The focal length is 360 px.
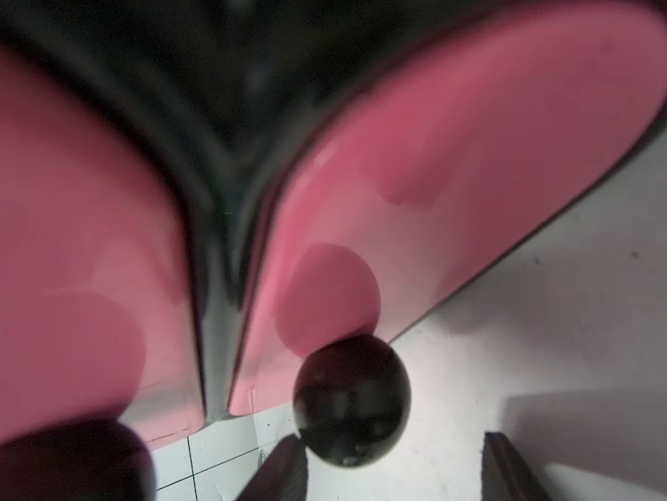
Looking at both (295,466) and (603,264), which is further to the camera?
(295,466)

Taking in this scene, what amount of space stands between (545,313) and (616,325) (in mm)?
15

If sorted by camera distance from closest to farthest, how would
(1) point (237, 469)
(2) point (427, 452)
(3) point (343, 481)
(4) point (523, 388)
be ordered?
1. (4) point (523, 388)
2. (2) point (427, 452)
3. (3) point (343, 481)
4. (1) point (237, 469)

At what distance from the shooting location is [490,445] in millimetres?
83

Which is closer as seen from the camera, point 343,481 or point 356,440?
point 356,440

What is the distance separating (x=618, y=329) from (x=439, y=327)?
0.182 feet

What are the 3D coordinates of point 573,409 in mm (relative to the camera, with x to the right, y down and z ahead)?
(50, 31, 68)

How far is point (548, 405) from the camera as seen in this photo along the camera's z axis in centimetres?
7.5

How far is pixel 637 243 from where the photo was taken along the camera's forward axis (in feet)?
0.176

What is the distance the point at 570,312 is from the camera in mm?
67

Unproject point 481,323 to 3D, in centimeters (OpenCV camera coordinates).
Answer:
(4.0, 1.8, 9.2)

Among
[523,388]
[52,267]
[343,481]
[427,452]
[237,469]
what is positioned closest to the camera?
[52,267]

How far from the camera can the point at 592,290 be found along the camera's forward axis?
62mm

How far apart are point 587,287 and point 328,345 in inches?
2.39

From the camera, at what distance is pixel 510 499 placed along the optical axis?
6.8 centimetres

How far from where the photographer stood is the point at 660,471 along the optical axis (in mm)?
54

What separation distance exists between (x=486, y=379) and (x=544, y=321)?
2.7 cm

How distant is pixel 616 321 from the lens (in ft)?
0.192

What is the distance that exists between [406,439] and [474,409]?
0.049 m

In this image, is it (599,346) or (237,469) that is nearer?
(599,346)

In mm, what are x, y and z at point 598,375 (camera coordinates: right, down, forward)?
(51, 23, 63)

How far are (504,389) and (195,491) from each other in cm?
63.7

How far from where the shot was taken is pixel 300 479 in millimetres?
92
